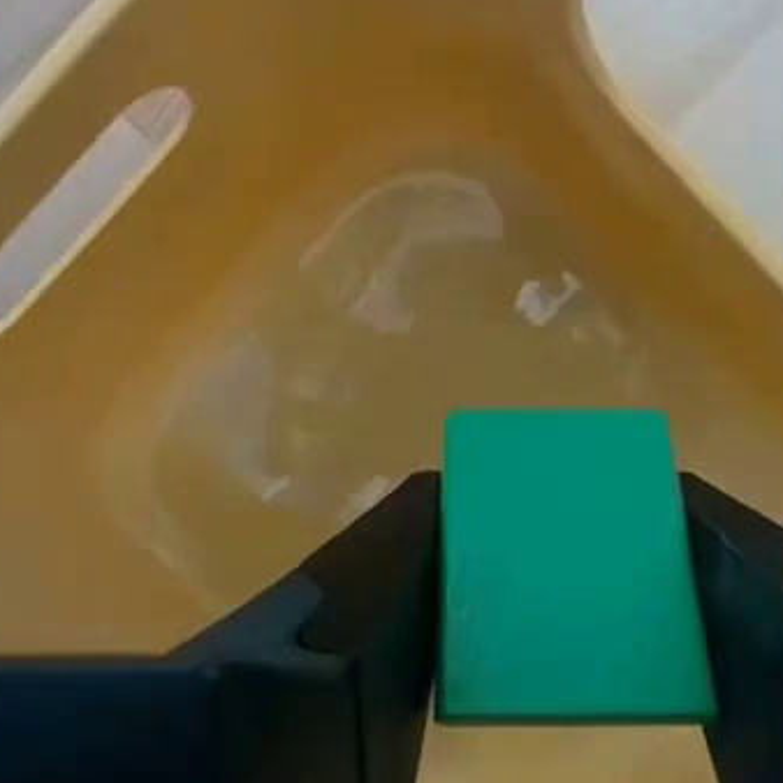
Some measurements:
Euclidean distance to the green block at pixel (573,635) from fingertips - 1.1 inches.
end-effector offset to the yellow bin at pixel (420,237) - 1.0 inches left, 1.1 inches up and 2.8 inches forward.
